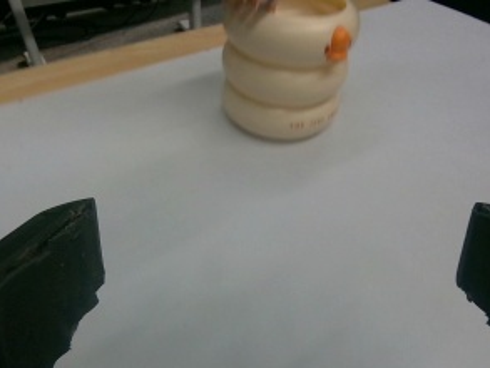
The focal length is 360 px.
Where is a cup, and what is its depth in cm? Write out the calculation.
Pixel: (286, 71)
Endpoints: (223, 71), (347, 71)
Size in pixels = 347 - 223 = 124 px
True size ~ 9.6 cm
Depth = focal length * true size / size in pixels = 360 * 9.6 / 124 = 27.9 cm
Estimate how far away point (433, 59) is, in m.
0.434
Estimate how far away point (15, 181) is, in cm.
25.8
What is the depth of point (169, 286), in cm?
20.9
